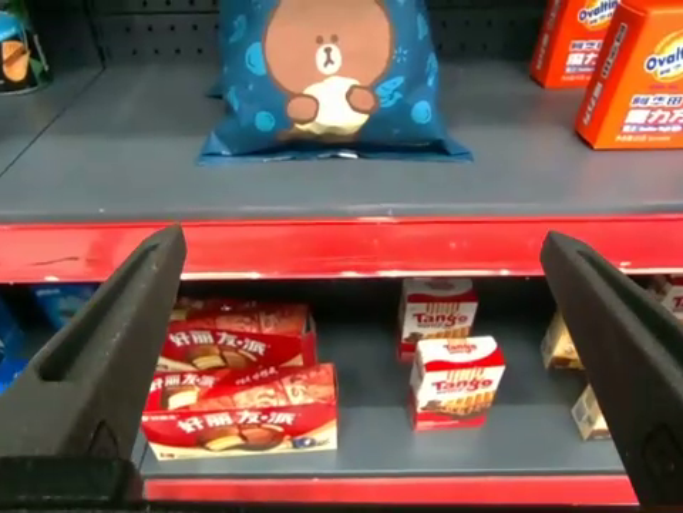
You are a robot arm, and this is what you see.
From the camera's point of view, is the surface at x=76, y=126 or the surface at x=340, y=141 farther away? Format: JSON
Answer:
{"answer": "surface at x=76, y=126"}
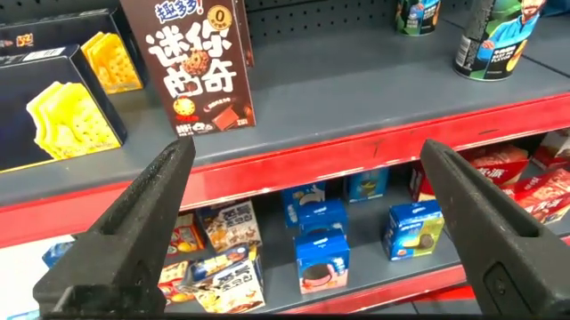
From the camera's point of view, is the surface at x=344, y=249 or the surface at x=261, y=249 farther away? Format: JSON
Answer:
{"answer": "surface at x=261, y=249"}
